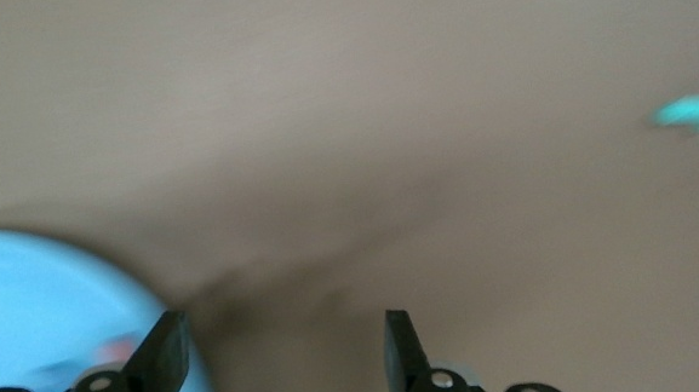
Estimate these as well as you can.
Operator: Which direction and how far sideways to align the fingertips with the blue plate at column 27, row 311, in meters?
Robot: Left by 0.12m
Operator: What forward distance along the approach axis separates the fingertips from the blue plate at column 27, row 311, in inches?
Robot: Approx. 2in
